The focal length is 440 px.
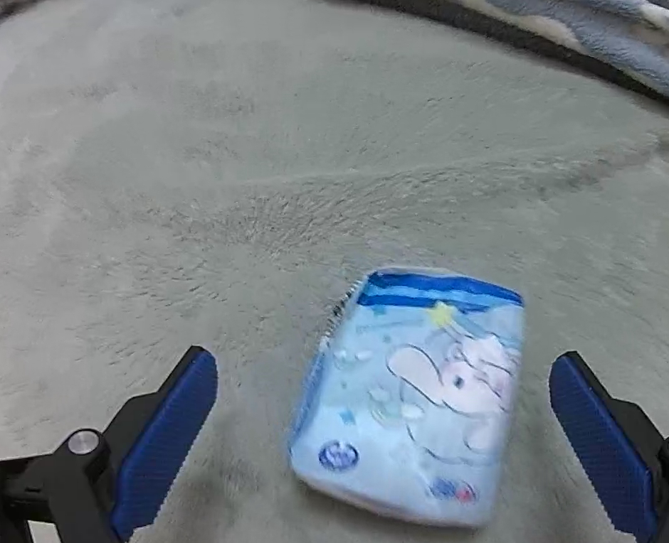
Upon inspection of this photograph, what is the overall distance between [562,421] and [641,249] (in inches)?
3.81

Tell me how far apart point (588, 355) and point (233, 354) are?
0.12m

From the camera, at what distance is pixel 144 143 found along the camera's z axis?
217 mm

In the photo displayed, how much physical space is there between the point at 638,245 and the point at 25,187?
31.9cm

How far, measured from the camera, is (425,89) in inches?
8.78

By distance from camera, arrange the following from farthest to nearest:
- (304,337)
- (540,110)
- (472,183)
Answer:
(540,110)
(472,183)
(304,337)

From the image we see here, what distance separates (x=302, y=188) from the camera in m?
0.19

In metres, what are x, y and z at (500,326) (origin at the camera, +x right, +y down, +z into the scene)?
(0.050, 0.017, 0.125)

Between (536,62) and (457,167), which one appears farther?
(536,62)

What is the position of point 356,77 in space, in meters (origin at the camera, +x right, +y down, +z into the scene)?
(0.011, -0.111, 0.234)

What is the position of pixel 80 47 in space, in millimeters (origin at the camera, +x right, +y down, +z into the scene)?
(-242, -198, 316)

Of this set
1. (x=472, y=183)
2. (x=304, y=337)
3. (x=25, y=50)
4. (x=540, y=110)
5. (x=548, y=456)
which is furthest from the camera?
(x=25, y=50)

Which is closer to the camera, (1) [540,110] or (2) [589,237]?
(2) [589,237]

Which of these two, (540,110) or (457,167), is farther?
(540,110)

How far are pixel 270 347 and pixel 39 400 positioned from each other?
99 millimetres

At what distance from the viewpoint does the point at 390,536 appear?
10.8 centimetres

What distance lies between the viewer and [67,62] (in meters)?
0.30

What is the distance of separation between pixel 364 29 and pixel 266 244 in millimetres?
193

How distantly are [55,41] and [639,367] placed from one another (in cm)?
53.4

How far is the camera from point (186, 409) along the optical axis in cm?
10.1

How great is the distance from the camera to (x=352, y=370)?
124mm

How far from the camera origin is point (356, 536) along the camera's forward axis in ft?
0.36

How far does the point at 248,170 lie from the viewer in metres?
0.20
